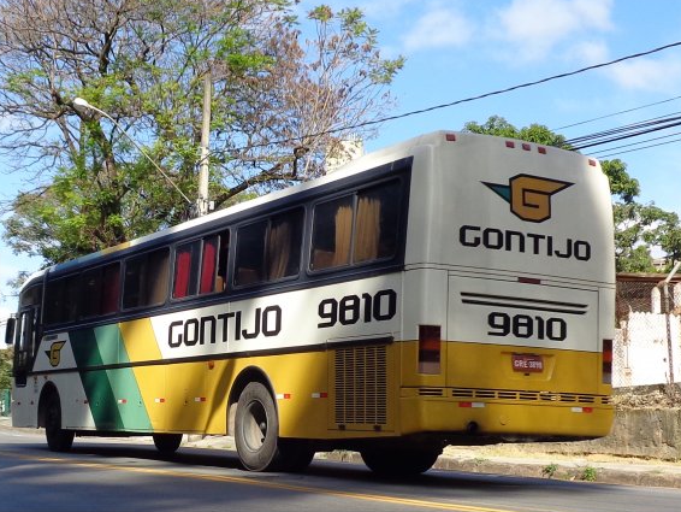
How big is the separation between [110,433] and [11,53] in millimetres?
17403

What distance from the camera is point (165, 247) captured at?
51.5ft

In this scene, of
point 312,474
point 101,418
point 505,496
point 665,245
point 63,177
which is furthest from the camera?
point 665,245

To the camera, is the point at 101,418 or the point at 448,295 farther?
the point at 101,418

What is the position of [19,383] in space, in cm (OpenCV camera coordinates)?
(-612, 243, 2042)

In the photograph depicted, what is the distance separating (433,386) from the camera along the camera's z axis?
10.6 m

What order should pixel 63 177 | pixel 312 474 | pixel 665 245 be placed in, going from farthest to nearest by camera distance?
pixel 665 245 > pixel 63 177 > pixel 312 474

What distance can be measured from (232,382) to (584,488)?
14.7ft

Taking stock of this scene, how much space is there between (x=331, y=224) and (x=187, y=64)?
64.1 ft

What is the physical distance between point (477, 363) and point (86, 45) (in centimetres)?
2310

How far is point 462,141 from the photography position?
11216 mm

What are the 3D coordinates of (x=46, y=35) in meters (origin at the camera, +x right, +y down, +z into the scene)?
(-8.45, -6.33, 30.71)

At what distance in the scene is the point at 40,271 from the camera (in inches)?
798

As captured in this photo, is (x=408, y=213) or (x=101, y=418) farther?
(x=101, y=418)

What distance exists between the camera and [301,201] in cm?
1267

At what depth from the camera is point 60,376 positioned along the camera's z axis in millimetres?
18635

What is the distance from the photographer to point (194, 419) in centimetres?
1437

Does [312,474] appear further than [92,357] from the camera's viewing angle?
No

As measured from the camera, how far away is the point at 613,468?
15.0 m

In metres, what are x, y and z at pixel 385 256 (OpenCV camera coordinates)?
(0.47, 0.00, 11.14)

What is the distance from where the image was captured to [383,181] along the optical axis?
11.4 metres

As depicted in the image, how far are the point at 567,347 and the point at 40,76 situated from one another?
22.6m

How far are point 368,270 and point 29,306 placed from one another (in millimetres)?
11004
